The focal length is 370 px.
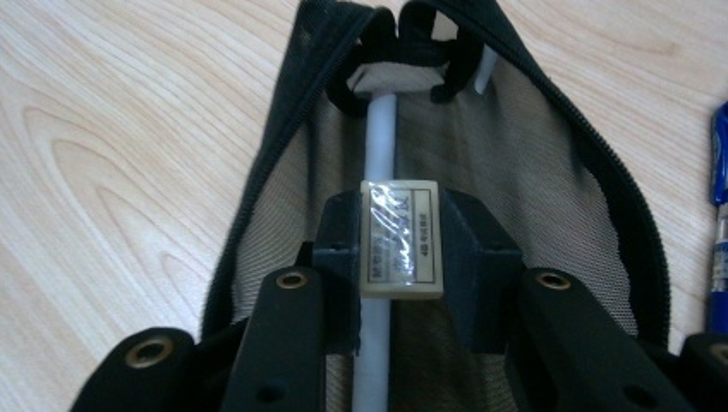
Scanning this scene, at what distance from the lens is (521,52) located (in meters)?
0.102

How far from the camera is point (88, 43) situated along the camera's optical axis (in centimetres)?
20.2

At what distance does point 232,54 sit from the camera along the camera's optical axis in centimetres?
19.2

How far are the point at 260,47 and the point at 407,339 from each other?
0.521 ft

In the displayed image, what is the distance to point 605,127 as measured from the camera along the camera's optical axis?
0.538 ft

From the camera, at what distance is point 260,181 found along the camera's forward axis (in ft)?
0.246

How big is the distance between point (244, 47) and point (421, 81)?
95 millimetres

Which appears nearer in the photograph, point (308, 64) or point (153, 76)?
point (308, 64)

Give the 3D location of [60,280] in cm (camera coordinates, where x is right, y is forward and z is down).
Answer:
(-13.3, 16.3, 3.3)

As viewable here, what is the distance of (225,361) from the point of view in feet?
0.220

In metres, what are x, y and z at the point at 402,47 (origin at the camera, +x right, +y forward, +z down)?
(0.016, 0.146, -0.063)

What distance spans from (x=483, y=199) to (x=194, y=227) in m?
0.127

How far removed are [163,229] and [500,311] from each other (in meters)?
0.148

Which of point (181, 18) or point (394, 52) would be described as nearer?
point (394, 52)

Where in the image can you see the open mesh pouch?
(533, 146)

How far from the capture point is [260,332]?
60 millimetres

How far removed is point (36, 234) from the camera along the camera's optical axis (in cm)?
17.1

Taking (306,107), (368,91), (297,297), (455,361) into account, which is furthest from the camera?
(368,91)
